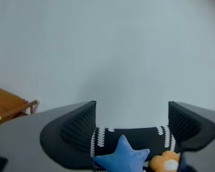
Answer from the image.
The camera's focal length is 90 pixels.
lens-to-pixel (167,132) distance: 25.8 in.
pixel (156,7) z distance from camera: 20.1 in.
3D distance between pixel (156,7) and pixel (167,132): 43.6 in.
